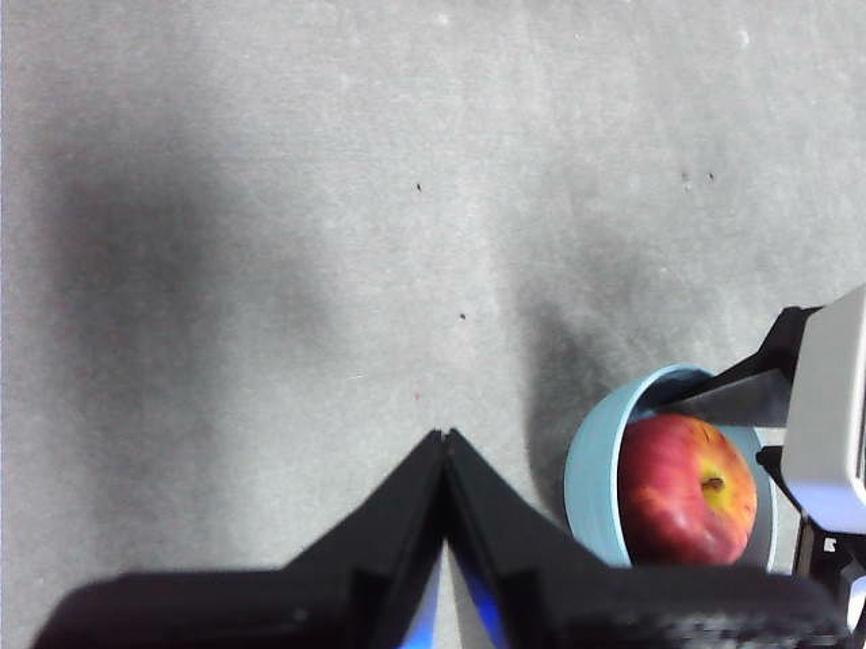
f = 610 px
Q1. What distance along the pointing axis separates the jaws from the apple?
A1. The apple: 11.4cm.

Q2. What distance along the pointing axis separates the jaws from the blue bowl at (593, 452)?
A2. The blue bowl: 12.8cm.

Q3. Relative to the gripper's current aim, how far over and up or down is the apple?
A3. Just 10.2cm to the right and 9.0cm down.

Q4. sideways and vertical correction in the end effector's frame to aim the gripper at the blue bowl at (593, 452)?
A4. Shift 6.5cm to the right and 7.6cm down.

